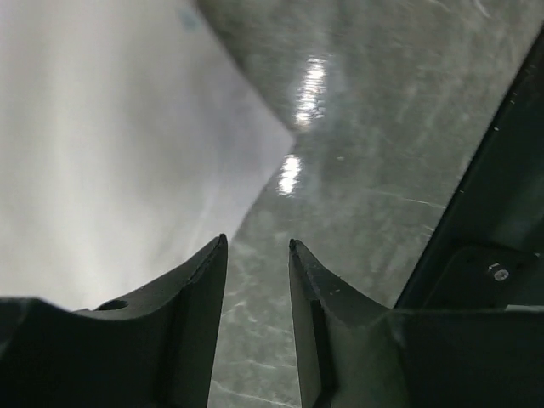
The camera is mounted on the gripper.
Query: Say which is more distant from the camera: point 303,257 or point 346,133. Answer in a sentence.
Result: For point 303,257 versus point 346,133, the deeper object is point 346,133.
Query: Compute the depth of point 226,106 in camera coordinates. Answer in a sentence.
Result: The depth at point 226,106 is 171 mm.
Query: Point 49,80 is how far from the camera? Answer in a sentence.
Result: Relative to the camera, point 49,80 sits at a depth of 158 mm.
